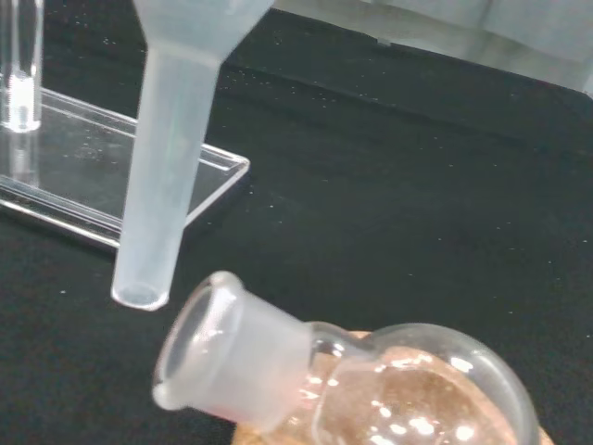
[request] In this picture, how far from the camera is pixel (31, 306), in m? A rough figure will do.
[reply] It's about 0.18 m away.
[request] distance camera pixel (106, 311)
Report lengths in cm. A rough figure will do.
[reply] Roughly 19 cm.
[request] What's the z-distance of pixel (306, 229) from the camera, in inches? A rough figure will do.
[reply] Pixel (306, 229) sits about 10 in away.
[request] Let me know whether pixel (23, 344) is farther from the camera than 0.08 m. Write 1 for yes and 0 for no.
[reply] 1
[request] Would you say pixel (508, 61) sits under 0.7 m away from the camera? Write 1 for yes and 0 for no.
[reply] 0
